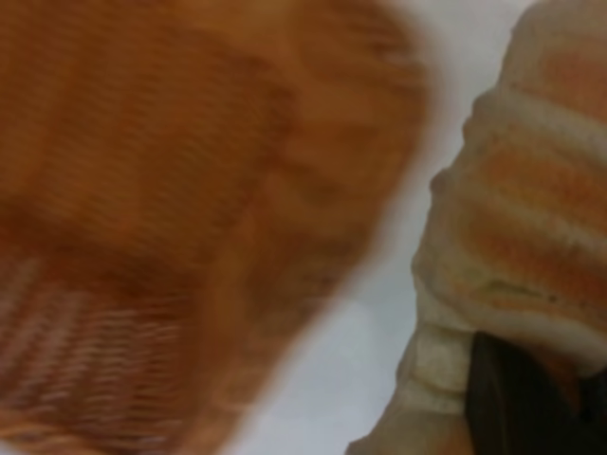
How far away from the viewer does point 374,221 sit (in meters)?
0.28

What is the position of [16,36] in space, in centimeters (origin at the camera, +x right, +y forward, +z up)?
(-12.3, 25.4, 8.6)

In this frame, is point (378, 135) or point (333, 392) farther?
point (333, 392)

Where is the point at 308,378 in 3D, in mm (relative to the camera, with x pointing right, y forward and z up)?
(5, 297, -76)

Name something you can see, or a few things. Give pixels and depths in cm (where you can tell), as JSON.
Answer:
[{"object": "bread", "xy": [530, 238]}, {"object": "basket", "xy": [171, 218], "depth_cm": 27.4}]

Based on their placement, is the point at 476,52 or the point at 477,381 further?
the point at 476,52

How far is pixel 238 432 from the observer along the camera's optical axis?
0.993 feet

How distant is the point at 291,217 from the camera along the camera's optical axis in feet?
0.90

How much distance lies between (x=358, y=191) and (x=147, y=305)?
0.381 ft

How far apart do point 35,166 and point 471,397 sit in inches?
9.14

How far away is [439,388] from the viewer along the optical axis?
0.361 ft

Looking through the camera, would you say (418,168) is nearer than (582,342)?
No

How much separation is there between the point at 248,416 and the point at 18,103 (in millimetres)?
188

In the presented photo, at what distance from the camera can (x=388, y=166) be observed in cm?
26.8

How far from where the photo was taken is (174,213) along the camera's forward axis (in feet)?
0.90

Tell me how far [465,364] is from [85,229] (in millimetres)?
214

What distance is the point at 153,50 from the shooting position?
254 millimetres

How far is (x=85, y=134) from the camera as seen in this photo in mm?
265
